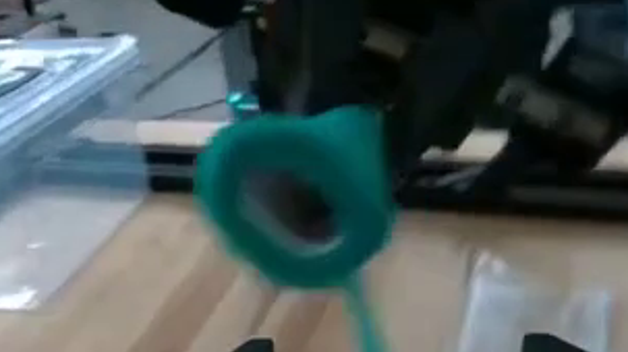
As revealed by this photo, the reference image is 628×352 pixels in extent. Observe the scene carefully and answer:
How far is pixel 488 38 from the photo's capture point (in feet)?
0.732

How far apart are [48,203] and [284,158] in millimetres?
472

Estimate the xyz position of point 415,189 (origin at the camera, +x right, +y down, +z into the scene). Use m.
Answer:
(0.096, 0.014, 0.634)

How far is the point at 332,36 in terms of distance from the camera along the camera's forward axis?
22.3cm

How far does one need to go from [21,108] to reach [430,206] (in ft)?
1.178

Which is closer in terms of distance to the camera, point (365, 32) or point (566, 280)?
point (365, 32)

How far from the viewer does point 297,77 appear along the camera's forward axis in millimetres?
226

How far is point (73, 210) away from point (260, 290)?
188 millimetres

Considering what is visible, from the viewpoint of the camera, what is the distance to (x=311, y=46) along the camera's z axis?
221mm

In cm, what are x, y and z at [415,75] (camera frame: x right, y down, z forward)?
(3.3, -3.2, 22.2)

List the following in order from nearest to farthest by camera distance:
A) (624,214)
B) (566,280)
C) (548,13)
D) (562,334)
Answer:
(548,13) < (562,334) < (566,280) < (624,214)

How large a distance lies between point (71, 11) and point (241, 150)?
489.6 cm

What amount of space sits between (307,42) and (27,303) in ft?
1.430

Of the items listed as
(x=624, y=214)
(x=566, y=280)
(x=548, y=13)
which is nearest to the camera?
(x=548, y=13)

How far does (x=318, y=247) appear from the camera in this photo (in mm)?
150

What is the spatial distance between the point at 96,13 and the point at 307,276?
4.791m

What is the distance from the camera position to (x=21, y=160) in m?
0.521

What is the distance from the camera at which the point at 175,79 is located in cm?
359.8

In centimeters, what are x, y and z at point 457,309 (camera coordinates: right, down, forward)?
(10.8, 10.1, 49.8)

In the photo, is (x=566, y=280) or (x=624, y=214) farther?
(x=624, y=214)

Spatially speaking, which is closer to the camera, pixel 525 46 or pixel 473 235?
pixel 525 46

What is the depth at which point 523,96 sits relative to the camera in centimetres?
23.4

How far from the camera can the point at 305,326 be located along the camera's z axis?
1.636 feet
